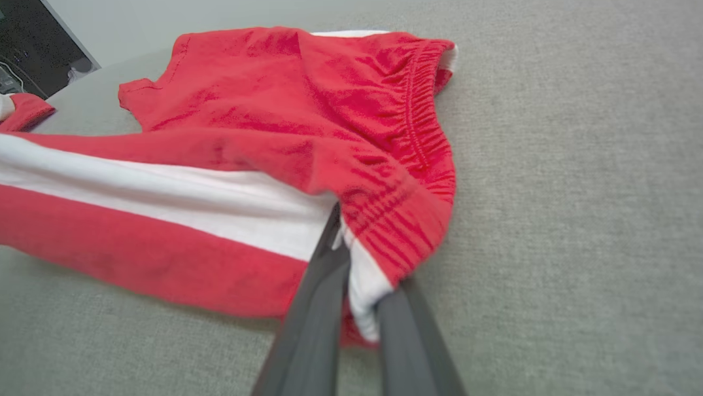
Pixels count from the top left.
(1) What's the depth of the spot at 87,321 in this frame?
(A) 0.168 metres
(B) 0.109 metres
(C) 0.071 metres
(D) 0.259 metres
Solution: A
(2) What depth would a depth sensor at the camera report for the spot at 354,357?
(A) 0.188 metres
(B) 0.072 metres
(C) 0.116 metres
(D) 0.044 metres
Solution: C
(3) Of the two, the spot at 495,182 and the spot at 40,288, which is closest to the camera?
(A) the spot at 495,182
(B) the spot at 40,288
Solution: A
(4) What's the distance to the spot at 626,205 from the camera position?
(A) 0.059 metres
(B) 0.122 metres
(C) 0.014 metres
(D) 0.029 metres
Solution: B
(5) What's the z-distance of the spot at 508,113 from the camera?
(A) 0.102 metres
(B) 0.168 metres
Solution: B
